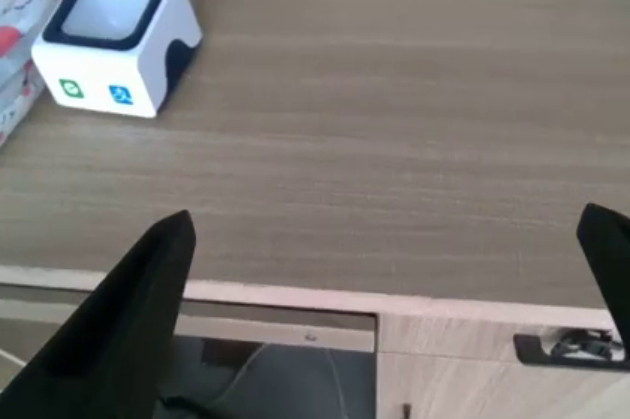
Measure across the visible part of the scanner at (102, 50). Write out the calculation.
True size ≈ 12.6 cm
Endpoints: (32, 50), (195, 50)
Apparent size = 195 − 32 = 163 px
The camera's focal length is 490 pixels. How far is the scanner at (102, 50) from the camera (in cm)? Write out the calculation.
Distance = focal length × true size / apparent size = 490 × 12.6 / 163 = 37.9 cm
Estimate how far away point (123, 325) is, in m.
0.087
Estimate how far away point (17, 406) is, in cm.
7.1
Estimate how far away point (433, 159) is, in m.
0.372
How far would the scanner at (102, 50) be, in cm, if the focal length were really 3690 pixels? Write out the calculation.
Distance = focal length × true size / apparent size = 3690 × 12.6 / 163 = 285.2 cm
